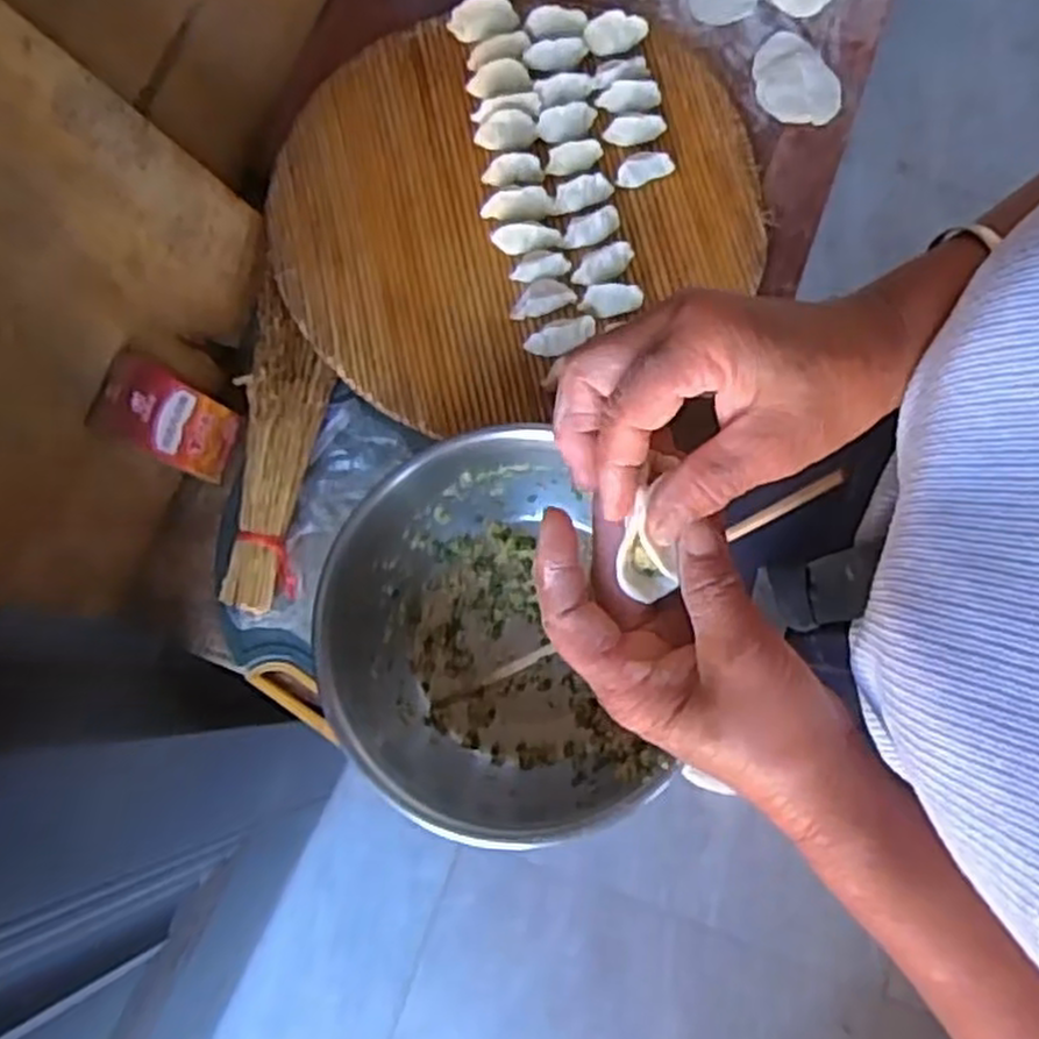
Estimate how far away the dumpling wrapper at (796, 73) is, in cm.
76.4
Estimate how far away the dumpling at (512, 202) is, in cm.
71.9
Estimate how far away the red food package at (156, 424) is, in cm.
66.1
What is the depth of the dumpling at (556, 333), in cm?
68.6
